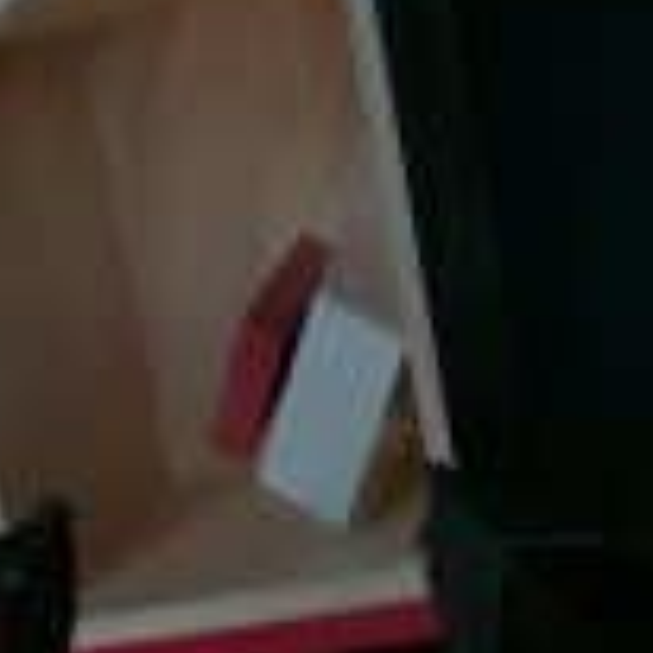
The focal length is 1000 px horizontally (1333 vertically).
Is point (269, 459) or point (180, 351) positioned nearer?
point (269, 459)

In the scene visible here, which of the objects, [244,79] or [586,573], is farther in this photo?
[244,79]

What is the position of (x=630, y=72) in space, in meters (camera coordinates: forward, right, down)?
(0.260, 0.074, -0.047)

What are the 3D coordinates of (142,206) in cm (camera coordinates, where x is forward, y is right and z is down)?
(29.4, -5.5, -2.7)

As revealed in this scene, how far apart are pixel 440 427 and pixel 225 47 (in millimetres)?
129

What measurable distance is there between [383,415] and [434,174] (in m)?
0.039

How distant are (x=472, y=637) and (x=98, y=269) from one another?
0.582ft

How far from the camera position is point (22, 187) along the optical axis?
0.828ft

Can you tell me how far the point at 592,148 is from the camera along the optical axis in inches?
10.39

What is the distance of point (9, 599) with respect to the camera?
10.7 cm

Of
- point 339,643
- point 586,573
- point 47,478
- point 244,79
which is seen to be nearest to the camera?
point 586,573

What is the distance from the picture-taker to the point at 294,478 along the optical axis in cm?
21.5

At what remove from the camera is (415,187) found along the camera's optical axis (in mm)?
192

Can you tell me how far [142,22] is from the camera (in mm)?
288

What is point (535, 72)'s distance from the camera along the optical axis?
0.875ft

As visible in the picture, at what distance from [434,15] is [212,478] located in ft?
0.390

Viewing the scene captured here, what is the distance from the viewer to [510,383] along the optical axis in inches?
10.40

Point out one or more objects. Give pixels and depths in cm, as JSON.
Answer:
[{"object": "salmon sushi", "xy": [326, 370], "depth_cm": 21.0}]
